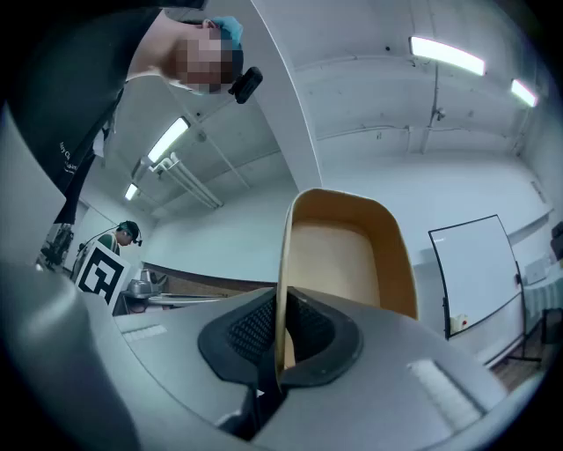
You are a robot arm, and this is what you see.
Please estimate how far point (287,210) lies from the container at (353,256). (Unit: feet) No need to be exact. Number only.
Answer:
5
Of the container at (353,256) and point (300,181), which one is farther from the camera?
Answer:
point (300,181)
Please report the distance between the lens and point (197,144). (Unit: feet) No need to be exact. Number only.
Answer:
6
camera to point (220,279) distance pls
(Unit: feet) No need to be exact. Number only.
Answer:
6
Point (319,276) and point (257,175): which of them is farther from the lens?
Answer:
point (257,175)
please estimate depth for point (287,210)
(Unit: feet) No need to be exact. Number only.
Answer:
6
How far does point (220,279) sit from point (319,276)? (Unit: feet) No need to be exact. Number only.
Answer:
7
